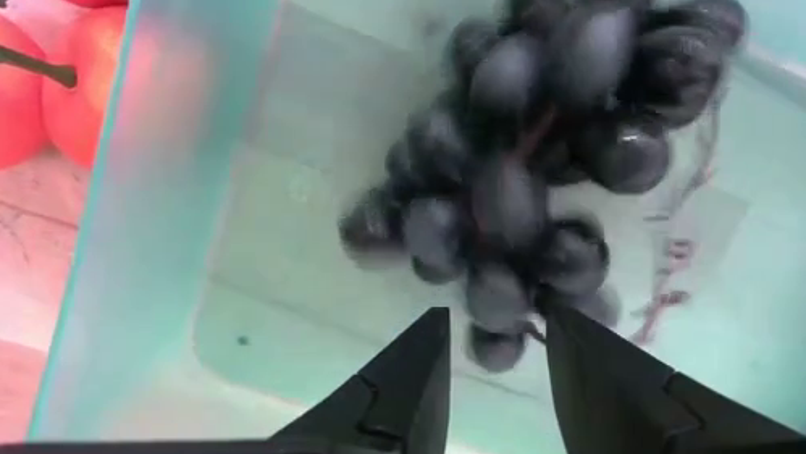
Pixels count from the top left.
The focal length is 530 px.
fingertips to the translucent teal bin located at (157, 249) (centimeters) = 12.4
